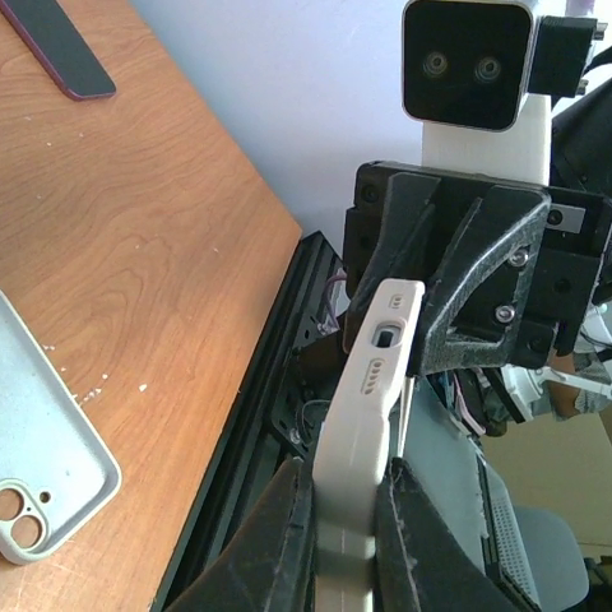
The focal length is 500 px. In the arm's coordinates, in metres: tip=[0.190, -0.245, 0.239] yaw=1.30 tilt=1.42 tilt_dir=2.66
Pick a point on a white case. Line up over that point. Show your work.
White case: pixel (12, 430)
Where the gripper would land: left of the picture
Gap right in the picture: about 0.005 m
Gap up in the picture: about 0.116 m
Picture right, in the arm's axes = (cos(yaw), sin(yaw)) = (cos(1.30), sin(1.30)) = (0.267, 0.964)
Picture up, in the arm's axes = (-sin(yaw), cos(yaw)) = (-0.964, 0.267)
Move = gap right * picture right + gap up * picture up = 0.005 * (0.267, 0.964) + 0.116 * (-0.964, 0.267) = (-0.110, 0.036) m
New position = tip + move = (0.190, -0.245) + (-0.110, 0.036) = (0.080, -0.209) m
Distance to move = sqrt((-0.110)^2 + 0.036^2) = 0.116 m
Lined up already (within 0.02 m)? 0.116 >= 0.02, so no
